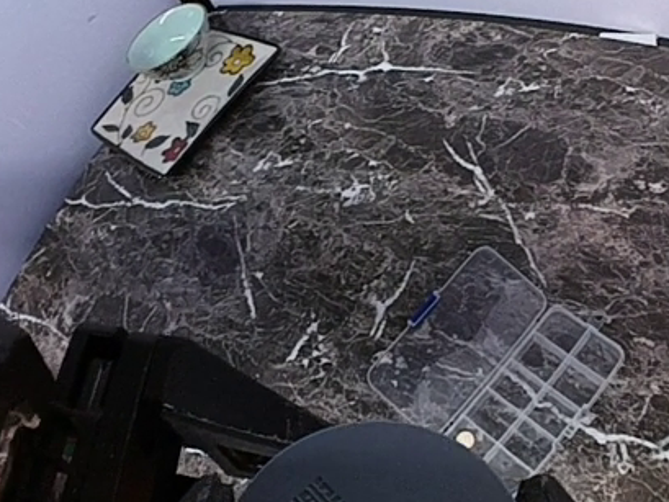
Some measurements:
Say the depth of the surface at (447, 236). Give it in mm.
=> 447
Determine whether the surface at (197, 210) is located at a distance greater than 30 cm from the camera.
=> yep
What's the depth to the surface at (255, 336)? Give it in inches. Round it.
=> 18
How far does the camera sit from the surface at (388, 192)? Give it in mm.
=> 490
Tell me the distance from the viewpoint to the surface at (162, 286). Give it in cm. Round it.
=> 53
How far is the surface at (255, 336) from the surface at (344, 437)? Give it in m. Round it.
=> 0.38
